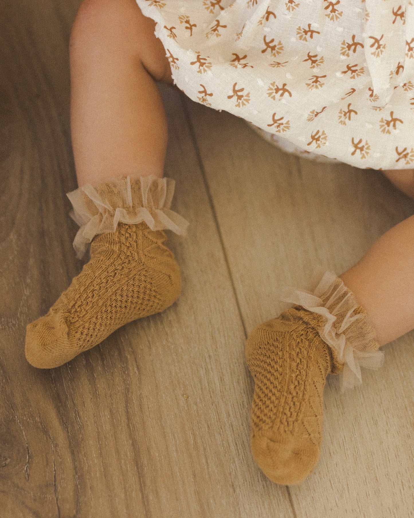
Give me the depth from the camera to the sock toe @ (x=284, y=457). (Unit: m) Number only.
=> 0.406
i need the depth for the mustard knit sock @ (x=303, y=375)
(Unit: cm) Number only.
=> 42.3
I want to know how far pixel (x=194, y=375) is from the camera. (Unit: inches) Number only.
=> 18.5
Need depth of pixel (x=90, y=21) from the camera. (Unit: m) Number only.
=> 0.461
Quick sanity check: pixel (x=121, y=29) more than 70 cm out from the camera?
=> No.
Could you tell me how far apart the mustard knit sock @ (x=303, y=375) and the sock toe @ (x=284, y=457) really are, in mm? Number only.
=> 53
